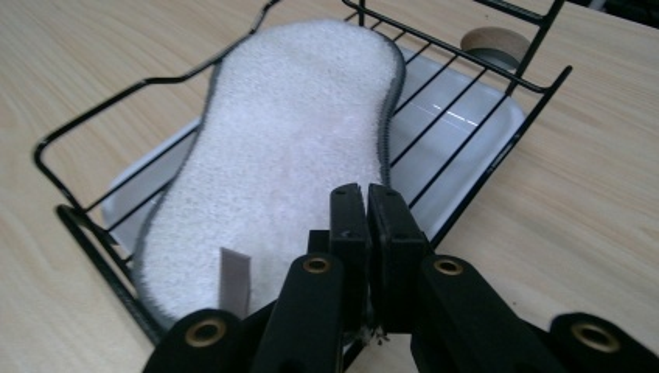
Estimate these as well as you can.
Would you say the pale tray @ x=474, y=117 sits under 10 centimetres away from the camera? No
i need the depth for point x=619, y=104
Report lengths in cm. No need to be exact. Approximately 20 centimetres
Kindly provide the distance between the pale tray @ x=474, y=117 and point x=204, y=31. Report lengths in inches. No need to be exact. Approximately 9 inches
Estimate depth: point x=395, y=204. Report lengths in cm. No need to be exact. Approximately 9 centimetres
